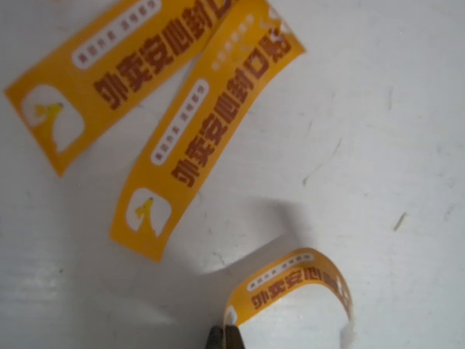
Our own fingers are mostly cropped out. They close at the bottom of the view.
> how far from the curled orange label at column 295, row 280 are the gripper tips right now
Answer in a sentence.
From the fingertips, the distance to the curled orange label at column 295, row 280 comes to 0.033 metres.
